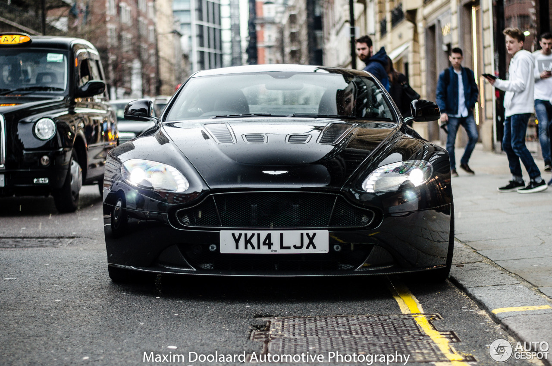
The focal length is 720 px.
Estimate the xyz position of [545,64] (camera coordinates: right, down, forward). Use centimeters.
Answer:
(376, -165, 1005)

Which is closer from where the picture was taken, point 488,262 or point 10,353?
point 10,353

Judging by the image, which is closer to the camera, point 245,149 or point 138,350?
point 138,350

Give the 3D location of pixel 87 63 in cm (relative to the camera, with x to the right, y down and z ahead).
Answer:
(-241, -153, 923)

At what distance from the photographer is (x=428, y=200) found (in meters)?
3.95

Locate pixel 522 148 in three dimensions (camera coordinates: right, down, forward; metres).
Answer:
(2.78, -0.39, 8.14)

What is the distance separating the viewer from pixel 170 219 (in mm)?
3824

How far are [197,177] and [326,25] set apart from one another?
6126 cm

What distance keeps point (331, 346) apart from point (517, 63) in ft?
19.8

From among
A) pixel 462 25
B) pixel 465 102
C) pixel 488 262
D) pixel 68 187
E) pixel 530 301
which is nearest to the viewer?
pixel 530 301

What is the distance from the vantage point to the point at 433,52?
2311 centimetres

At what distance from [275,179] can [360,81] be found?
77.5 inches

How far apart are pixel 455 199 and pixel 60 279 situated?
16.5ft

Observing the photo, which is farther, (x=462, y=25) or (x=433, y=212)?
(x=462, y=25)

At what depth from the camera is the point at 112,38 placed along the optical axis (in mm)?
38094

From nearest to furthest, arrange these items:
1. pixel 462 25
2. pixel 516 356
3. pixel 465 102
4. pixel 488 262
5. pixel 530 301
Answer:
pixel 516 356 < pixel 530 301 < pixel 488 262 < pixel 465 102 < pixel 462 25

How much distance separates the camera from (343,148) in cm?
410

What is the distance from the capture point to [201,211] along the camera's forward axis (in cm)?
380

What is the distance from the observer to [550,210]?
22.8ft

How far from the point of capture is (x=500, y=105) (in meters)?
15.2

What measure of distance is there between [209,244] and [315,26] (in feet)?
230

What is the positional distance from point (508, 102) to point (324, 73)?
3553 mm

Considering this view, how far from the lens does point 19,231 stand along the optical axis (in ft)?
22.4
